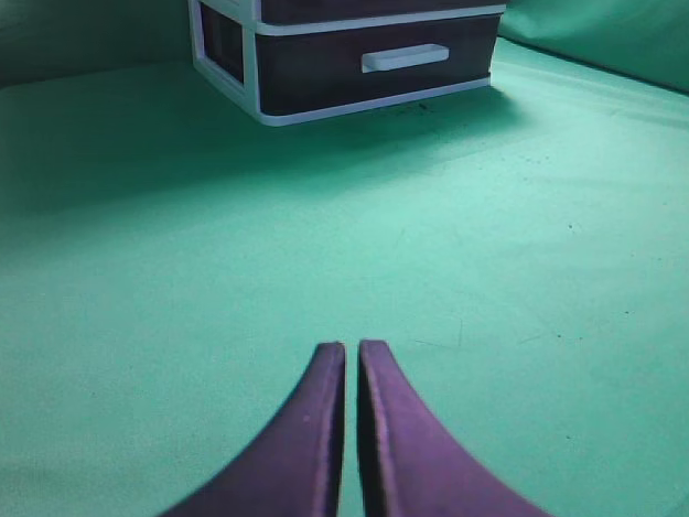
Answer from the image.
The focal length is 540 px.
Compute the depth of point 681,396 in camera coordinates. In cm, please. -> Approx. 30.6cm.
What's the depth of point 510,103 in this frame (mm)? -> Approx. 672mm.
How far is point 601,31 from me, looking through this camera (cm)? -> Approx. 78.3cm.
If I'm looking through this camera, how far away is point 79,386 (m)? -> Approx. 0.284m.
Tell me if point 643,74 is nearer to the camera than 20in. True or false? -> False.
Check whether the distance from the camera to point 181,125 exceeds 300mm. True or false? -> True.
